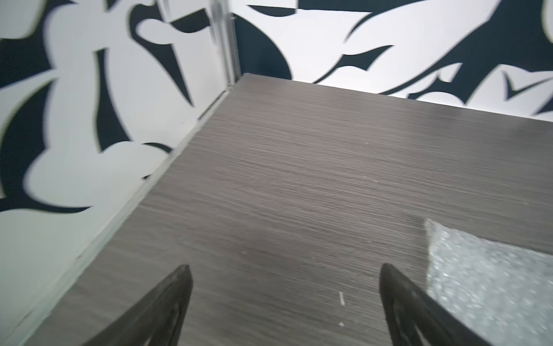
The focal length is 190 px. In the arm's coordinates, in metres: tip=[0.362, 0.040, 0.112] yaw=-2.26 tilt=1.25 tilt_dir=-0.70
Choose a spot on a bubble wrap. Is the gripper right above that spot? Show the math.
Bubble wrap: at (491, 285)
Where the gripper would land: (274, 317)
Gap right in the picture ≈ 0.204 m
Gap up in the picture ≈ 0.023 m
Picture right, in the arm's axes = (cos(yaw), sin(yaw)) = (cos(-2.26), sin(-2.26)) = (-0.636, -0.772)
Picture up, in the arm's axes = (-sin(yaw), cos(yaw)) = (0.772, -0.636)
Move = gap right * picture right + gap up * picture up = 0.204 * (-0.636, -0.772) + 0.023 * (0.772, -0.636) = (-0.112, -0.172) m
Goal = tip + move = (0.362, 0.040) + (-0.112, -0.172) = (0.250, -0.132) m
Length of the move = sqrt((-0.112)^2 + (-0.172)^2) = 0.205 m
Lined up (within 0.02 m)? 0.205 >= 0.02, so no
